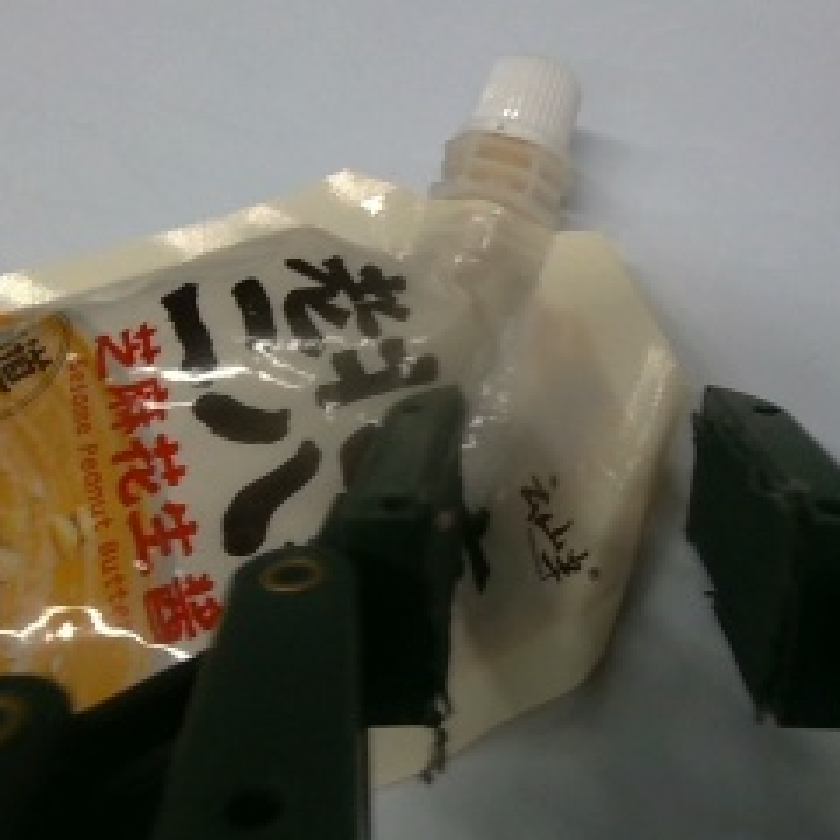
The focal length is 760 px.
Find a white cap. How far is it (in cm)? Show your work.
Position in the image: (526, 92)
Endpoints: (483, 84), (576, 113)
Size in the image = √((576 - 483)² + (113 - 84)²) = 97 px
Physical size ≈ 1.7 cm
Depth = focal length × physical size / size in the image = 760 × 1.7 / 97 = 13.3 cm
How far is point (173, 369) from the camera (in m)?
0.110
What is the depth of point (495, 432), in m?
0.104
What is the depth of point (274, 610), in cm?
6.3
